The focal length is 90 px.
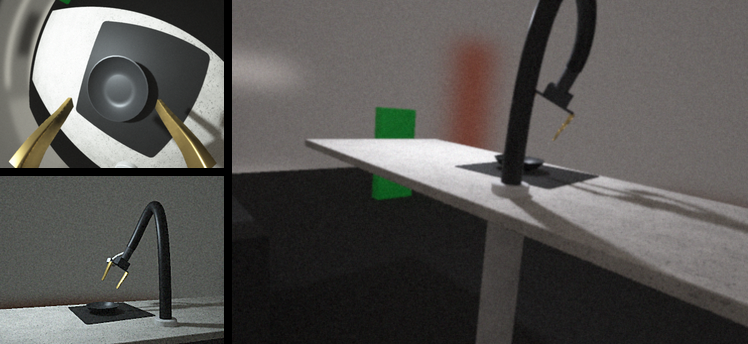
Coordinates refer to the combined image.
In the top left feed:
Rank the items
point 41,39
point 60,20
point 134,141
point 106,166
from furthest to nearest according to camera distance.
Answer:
point 41,39 > point 60,20 > point 106,166 > point 134,141

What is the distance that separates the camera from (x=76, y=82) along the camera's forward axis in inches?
12.88

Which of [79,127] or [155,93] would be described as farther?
[79,127]

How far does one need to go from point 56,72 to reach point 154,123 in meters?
0.46

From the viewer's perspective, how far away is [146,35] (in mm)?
204

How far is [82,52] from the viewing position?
0.31 m

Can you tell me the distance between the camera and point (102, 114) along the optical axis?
240 mm

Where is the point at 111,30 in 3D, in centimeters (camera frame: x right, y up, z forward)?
(-0.2, 16.1, 24.7)

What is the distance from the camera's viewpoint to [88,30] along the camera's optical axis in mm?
290

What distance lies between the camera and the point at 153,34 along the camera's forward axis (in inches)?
7.70

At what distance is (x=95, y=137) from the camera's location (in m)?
0.31

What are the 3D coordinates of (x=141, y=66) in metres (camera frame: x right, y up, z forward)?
(0.074, 0.044, 0.219)

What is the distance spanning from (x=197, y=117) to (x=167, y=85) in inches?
5.16

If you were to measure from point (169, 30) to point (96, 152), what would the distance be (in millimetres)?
506

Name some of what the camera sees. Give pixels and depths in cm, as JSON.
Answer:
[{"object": "bowl", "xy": [117, 88], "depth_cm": 24.8}]

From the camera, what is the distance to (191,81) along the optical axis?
163 mm

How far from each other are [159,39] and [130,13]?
0.402 ft

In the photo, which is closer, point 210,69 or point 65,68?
point 210,69
